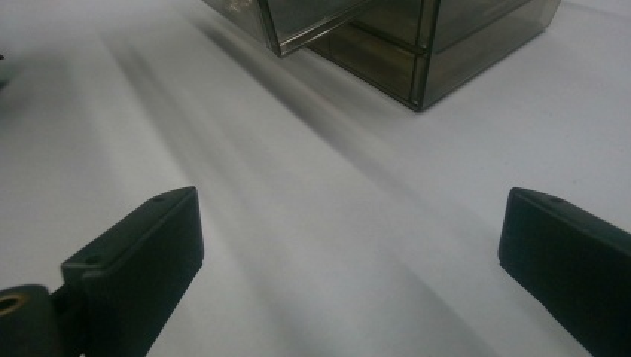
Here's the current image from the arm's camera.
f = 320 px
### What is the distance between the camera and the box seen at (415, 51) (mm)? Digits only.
161

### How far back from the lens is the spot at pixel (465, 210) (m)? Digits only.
0.141

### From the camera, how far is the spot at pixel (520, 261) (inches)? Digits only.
3.1

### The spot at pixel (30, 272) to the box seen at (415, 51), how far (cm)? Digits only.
20.4

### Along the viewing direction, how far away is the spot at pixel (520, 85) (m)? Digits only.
0.194

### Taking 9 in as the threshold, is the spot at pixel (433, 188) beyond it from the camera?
Nope

